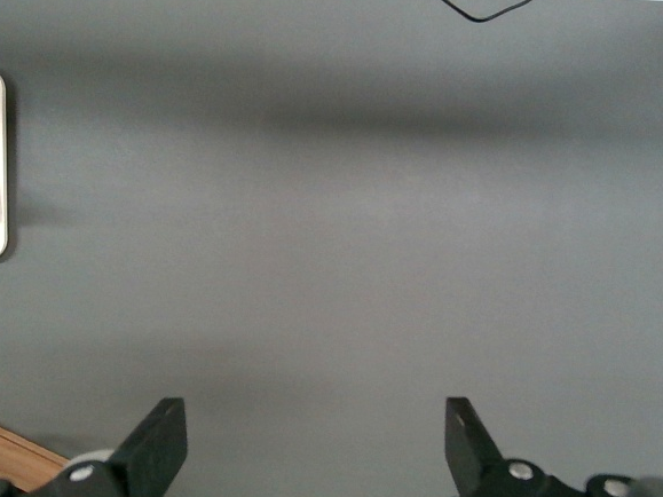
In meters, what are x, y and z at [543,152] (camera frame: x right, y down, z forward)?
(0.282, -0.127, 0.602)

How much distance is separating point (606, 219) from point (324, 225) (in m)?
0.381

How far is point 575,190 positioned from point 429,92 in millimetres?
236

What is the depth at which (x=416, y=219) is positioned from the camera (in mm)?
608

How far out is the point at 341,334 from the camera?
0.622 meters

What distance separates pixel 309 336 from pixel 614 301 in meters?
0.422

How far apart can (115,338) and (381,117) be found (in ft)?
1.520

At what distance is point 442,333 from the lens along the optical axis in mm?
625

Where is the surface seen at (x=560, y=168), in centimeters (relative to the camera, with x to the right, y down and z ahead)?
(30.6, -10.6, 60.5)

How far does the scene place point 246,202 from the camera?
0.605 m

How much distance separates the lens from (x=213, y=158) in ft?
1.971

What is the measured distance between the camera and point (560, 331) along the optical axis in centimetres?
62.5

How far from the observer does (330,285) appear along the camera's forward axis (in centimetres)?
61.6

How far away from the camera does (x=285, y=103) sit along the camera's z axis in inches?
23.51

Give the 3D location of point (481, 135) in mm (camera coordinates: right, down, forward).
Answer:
(199, -150, 601)

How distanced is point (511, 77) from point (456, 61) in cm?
7.6

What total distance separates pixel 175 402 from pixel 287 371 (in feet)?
1.654

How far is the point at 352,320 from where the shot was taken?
0.620m
